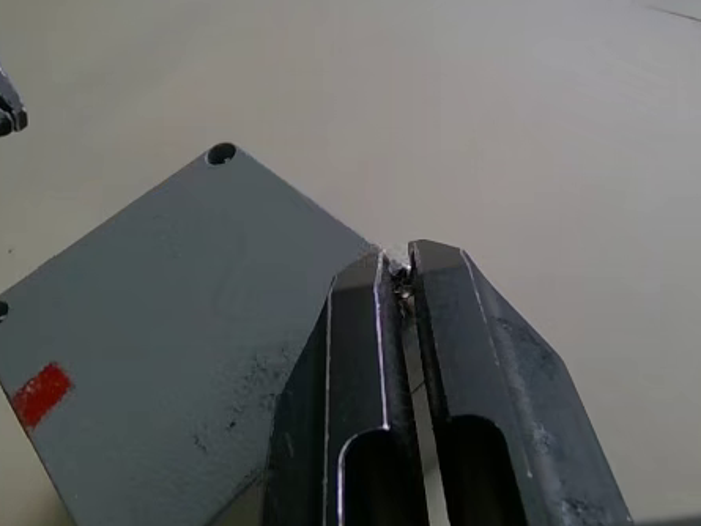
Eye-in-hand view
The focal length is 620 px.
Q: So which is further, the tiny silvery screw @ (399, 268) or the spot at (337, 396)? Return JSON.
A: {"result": "tiny silvery screw @ (399, 268)"}
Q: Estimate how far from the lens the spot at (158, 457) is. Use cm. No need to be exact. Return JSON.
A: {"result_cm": 10}
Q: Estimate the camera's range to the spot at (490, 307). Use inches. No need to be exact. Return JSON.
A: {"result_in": 3}
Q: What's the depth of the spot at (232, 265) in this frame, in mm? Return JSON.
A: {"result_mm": 125}
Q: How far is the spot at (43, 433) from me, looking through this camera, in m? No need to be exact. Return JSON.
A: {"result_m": 0.11}
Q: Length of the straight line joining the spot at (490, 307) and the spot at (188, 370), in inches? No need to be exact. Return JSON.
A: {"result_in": 2}
